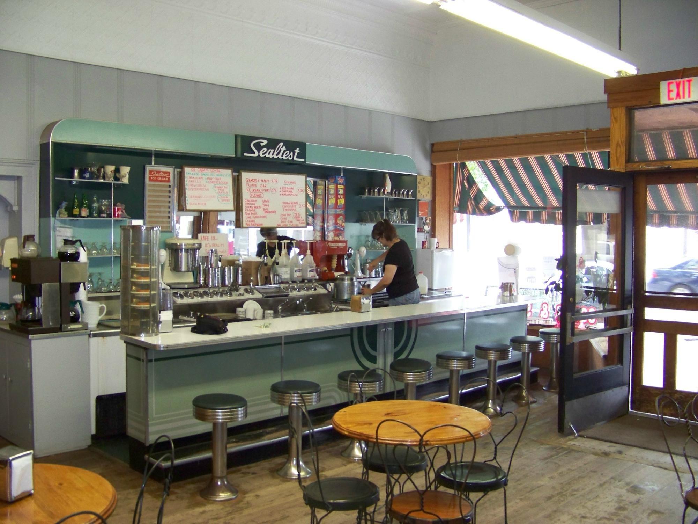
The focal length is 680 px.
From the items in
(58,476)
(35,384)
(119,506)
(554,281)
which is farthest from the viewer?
(554,281)

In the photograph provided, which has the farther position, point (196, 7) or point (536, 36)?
point (196, 7)

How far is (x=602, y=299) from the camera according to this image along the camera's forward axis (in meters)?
6.22

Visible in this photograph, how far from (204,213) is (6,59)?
222cm

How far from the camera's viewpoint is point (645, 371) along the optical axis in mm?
6523

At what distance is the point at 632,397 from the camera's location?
659cm

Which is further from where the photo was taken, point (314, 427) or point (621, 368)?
point (621, 368)

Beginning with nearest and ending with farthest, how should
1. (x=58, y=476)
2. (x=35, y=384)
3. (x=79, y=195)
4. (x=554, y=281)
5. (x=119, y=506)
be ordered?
(x=58, y=476), (x=119, y=506), (x=35, y=384), (x=79, y=195), (x=554, y=281)

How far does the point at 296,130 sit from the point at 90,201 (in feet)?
8.57

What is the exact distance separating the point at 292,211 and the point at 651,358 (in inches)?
157

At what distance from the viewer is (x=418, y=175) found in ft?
30.5

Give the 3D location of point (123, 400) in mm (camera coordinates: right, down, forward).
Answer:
(-1876, 1146, 5660)

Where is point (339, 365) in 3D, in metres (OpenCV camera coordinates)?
(-0.08, 0.86, 5.66)

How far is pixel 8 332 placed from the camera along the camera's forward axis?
5438 mm

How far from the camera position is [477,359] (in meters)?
7.10

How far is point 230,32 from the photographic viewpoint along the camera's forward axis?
721cm

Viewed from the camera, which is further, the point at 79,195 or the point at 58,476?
the point at 79,195

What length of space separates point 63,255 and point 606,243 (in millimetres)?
4709

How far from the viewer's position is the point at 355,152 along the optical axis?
26.3 ft

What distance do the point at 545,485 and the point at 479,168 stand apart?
18.0 feet

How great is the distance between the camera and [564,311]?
18.9 ft

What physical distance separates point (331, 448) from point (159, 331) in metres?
1.68

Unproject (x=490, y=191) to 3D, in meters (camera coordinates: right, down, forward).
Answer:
(1.94, -0.97, 9.33)
